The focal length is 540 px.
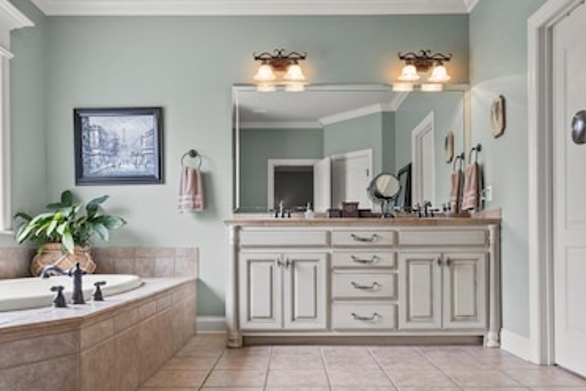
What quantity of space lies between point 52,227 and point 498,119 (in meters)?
2.91

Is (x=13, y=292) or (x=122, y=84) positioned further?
(x=122, y=84)

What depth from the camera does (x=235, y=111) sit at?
13.3 feet

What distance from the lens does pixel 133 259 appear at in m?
3.92

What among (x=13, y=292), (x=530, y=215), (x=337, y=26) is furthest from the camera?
(x=337, y=26)

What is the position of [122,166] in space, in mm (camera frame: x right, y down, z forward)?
(-1257, -206, 3986)

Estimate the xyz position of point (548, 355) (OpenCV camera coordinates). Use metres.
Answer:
(1.36, 0.85, 2.83)

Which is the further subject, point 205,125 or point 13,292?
point 205,125

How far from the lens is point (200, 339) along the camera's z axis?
3633 millimetres

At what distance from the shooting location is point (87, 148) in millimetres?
3991

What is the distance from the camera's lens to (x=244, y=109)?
405 centimetres

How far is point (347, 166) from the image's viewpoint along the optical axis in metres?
3.99

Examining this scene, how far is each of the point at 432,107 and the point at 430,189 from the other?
60 centimetres

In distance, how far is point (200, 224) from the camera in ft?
13.0

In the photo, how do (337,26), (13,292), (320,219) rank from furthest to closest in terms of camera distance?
(337,26), (320,219), (13,292)

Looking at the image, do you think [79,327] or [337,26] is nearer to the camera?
[79,327]

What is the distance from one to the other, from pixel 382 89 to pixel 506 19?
0.95 meters

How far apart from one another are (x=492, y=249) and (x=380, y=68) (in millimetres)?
1571

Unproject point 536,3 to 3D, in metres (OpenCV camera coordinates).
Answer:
(1.28, -1.00, 2.99)

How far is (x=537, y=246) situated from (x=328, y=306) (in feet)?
4.16

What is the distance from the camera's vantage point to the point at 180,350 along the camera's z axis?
325 centimetres

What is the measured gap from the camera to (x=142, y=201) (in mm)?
3979

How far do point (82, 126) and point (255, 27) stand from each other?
146cm
